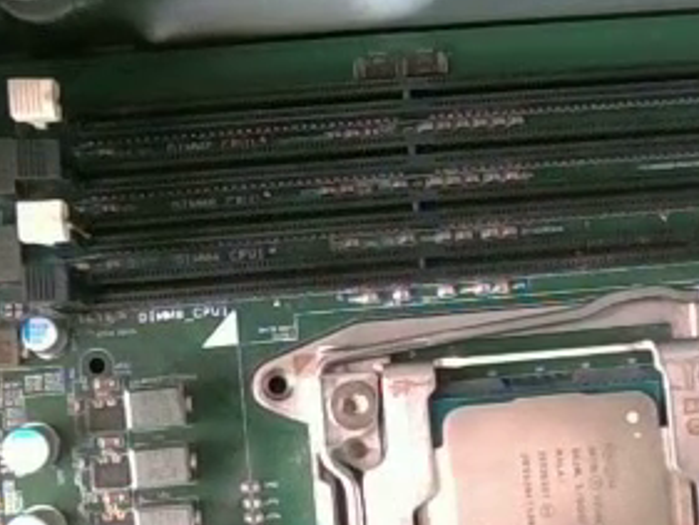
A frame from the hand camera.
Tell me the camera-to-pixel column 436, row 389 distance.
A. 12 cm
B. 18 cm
B
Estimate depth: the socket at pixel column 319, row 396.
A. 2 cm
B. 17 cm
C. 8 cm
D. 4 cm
B
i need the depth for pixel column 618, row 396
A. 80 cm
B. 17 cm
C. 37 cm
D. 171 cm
B
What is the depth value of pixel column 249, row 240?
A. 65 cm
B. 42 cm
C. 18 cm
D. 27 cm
C
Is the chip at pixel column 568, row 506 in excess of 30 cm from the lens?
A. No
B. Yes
A
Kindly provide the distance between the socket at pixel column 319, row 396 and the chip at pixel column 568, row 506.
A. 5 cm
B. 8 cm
A
